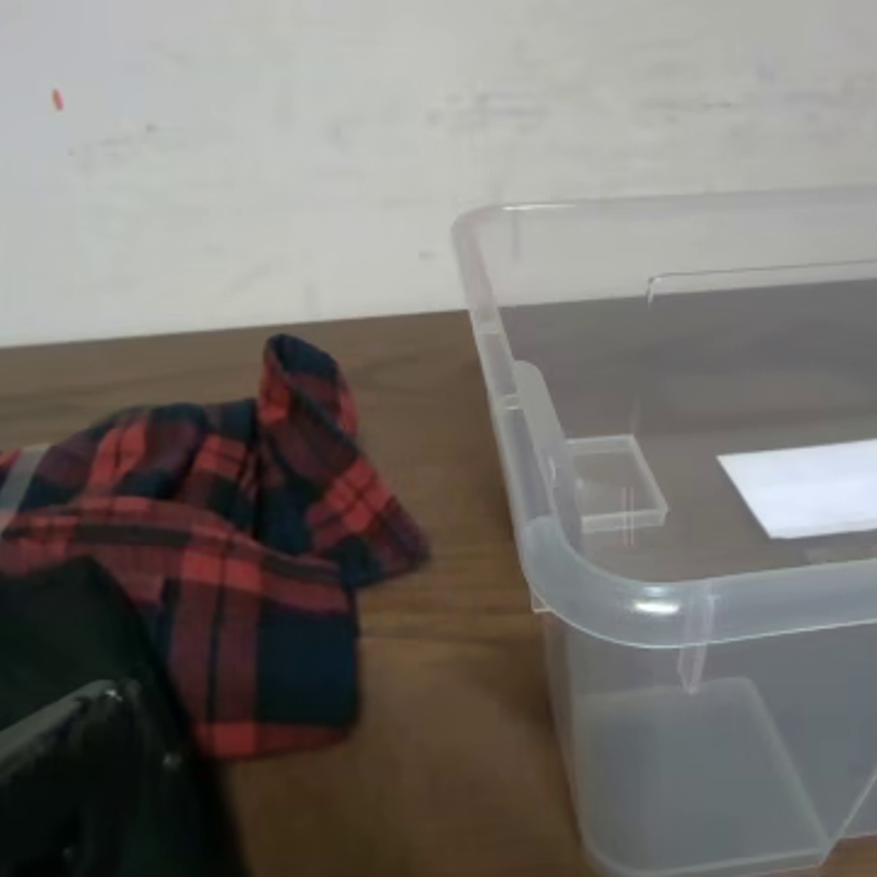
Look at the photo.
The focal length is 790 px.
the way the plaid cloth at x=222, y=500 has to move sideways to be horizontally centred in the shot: right.
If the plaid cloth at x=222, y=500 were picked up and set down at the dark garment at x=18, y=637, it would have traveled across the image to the left.
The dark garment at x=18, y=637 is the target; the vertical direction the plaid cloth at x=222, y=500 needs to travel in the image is down.
